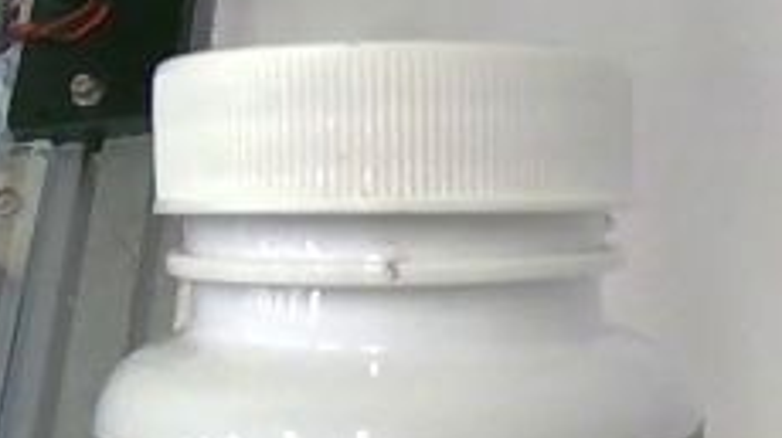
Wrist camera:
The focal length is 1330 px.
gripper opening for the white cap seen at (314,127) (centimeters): 1
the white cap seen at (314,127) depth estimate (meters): 0.09
